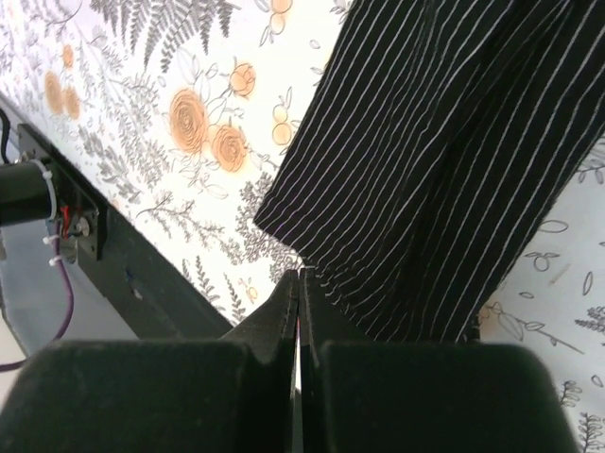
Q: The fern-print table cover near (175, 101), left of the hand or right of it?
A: Left.
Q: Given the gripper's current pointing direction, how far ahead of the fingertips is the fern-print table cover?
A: Approximately 13.7 centimeters.
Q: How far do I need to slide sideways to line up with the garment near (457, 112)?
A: 5.4 centimeters to the right.
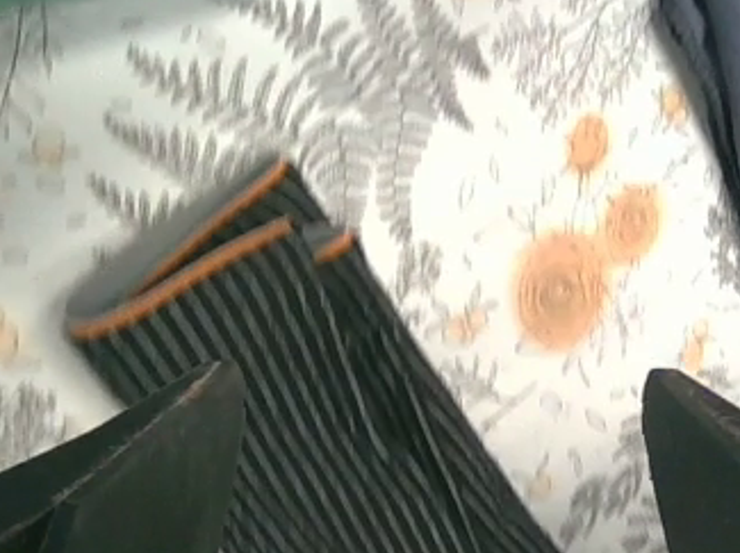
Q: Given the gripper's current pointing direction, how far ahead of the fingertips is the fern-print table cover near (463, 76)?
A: Approximately 16.5 centimeters.
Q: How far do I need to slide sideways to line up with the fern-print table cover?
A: 0.5 centimeters to the right.
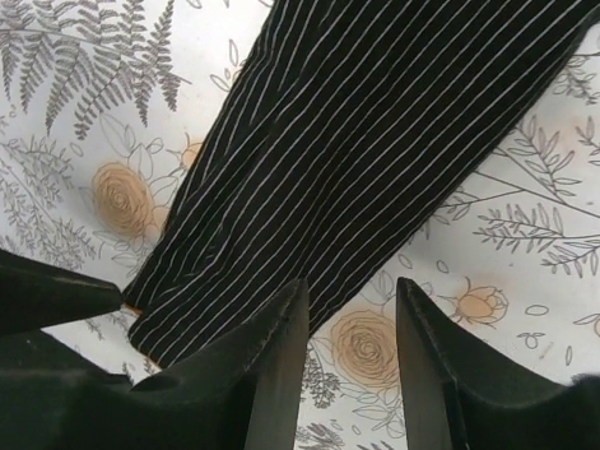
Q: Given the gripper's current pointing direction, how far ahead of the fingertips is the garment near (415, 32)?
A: Approximately 7.4 centimeters.
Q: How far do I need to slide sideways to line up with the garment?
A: 2.1 centimeters to the right.
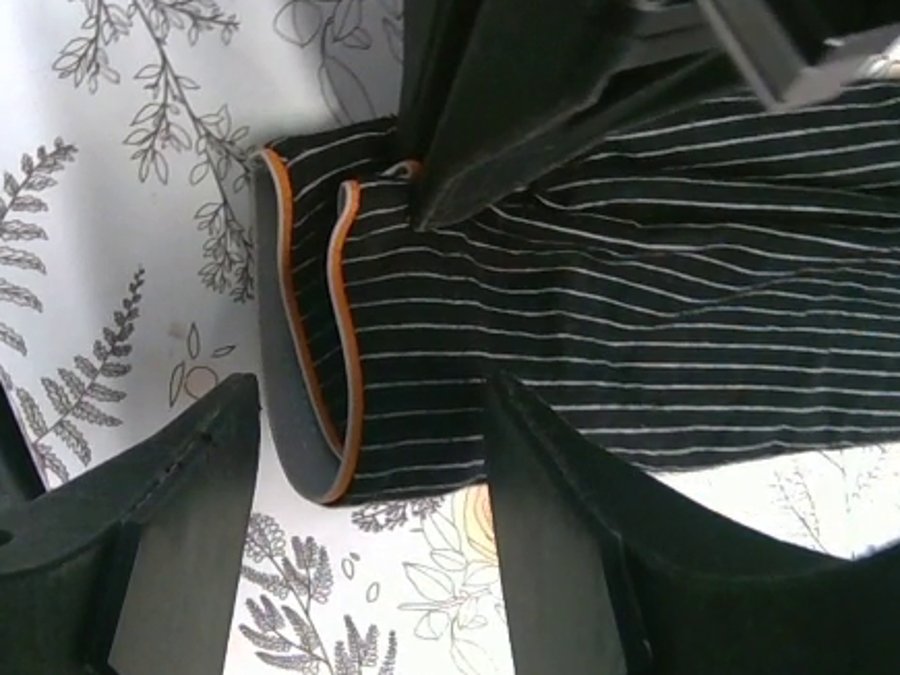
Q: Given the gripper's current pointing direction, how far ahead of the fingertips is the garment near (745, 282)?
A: Approximately 3.9 centimeters.
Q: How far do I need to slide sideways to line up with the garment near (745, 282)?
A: 8.5 centimeters to the right.
